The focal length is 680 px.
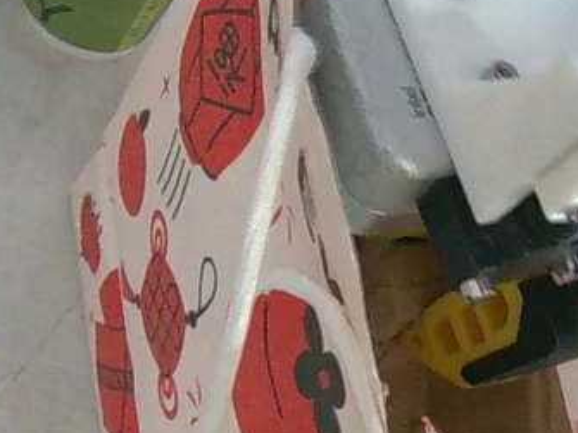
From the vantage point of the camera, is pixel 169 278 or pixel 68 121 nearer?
pixel 169 278

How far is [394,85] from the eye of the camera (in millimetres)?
102

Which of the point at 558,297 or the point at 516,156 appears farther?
the point at 558,297

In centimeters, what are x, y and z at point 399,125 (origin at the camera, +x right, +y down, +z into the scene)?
(1.6, -1.3, 9.9)

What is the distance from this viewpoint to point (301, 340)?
0.11 meters

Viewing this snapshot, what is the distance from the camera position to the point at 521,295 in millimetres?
151

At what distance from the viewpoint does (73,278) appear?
1.090ft

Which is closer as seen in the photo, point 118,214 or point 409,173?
point 409,173

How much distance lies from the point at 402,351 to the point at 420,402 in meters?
0.02

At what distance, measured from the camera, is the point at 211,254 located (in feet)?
0.52

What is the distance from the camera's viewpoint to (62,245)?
0.34 metres

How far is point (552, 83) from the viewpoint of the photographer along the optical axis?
0.08 metres

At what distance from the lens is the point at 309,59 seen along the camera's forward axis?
0.343ft

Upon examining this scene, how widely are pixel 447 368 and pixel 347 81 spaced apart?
103 mm

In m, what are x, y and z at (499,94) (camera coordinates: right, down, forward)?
(0.028, -0.017, 0.089)

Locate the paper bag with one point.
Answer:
[213, 268]

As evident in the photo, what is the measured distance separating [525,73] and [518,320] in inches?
2.78
